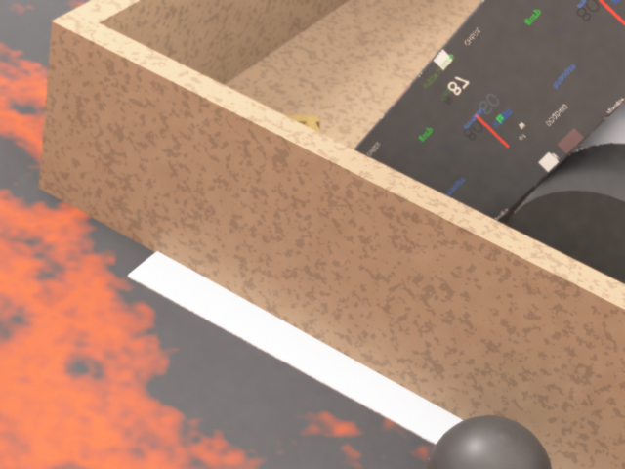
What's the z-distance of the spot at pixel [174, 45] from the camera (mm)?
Approximately 549 mm.

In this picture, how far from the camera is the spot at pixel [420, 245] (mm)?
447 mm, roughly.

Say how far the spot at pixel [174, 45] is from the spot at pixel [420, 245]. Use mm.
Looks like 159 mm.

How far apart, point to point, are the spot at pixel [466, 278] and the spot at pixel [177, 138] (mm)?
Around 116 mm, point to point.

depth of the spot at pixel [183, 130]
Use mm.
It's 477 mm away.

